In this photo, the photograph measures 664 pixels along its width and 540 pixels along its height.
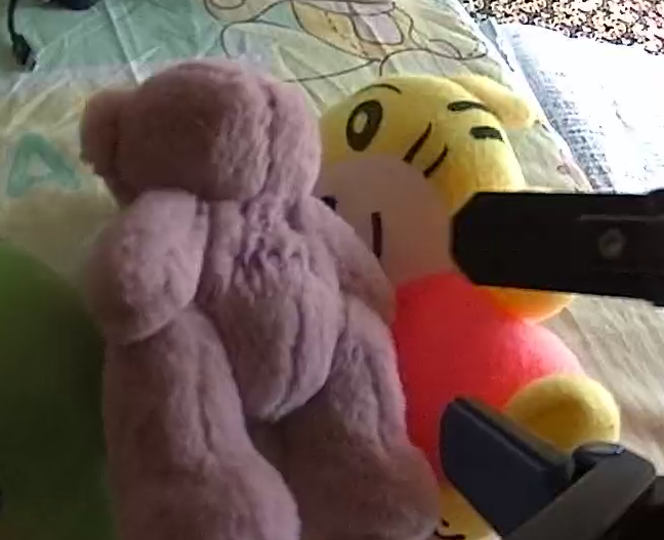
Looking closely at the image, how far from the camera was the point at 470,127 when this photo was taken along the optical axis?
0.255 m

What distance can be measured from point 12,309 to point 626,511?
6.52 inches

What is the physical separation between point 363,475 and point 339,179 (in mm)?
118

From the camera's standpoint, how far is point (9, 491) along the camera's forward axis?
0.608 ft

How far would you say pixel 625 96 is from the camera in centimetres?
68.5

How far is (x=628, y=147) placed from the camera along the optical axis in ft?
2.069

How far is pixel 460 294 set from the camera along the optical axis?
0.802 ft

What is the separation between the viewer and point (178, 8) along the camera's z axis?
0.438 m

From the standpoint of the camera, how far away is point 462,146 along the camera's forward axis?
251 mm

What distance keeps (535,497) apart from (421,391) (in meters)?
0.128

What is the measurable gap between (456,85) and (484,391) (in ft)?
0.369

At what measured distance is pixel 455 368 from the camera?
9.33 inches

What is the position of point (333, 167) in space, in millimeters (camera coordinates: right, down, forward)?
(1, -36, 271)

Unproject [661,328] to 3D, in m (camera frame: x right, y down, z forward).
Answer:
(0.169, 0.031, 0.365)

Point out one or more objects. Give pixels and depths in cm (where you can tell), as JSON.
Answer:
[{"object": "yellow tiger plush", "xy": [429, 172], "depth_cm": 25.2}, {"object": "mauve-pink teddy bear", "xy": [245, 336]}]
